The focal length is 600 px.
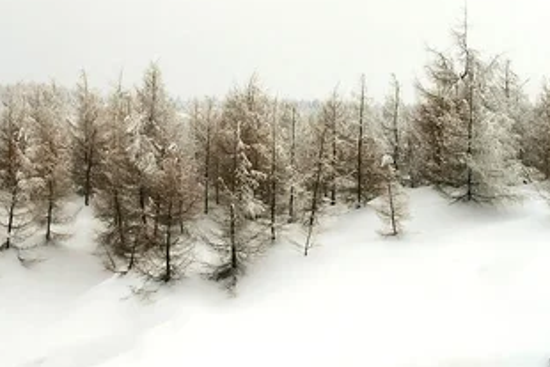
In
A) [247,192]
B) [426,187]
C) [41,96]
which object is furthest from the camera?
[41,96]

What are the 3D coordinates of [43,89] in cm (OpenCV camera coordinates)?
(-1944, -791, 4936)

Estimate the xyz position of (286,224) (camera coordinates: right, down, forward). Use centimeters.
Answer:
(61, 222, 3341)

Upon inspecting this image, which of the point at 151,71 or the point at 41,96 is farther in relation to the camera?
the point at 41,96

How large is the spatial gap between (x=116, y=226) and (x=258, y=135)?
30.6ft

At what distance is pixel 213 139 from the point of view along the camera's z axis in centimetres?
3588

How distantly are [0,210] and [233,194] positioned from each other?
16.3 m

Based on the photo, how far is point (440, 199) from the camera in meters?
34.0

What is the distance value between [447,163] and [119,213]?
18.3 meters

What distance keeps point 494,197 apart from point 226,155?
14406 mm

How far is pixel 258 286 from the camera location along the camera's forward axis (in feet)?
94.9

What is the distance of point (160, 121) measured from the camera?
35.2 m

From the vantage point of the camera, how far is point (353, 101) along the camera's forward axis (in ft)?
131

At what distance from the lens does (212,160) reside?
3705 cm

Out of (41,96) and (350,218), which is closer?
(350,218)

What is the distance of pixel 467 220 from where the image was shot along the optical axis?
31.9 metres

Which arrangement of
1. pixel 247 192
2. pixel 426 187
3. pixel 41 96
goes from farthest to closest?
pixel 41 96, pixel 426 187, pixel 247 192

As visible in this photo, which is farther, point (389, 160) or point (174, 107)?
point (174, 107)

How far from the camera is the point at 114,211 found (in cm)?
3299

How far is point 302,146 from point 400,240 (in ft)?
42.3

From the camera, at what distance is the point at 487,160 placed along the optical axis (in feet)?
106

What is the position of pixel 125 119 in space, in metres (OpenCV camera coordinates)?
(-8.48, -3.63, 33.54)

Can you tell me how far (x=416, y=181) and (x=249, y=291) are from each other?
53.4 ft
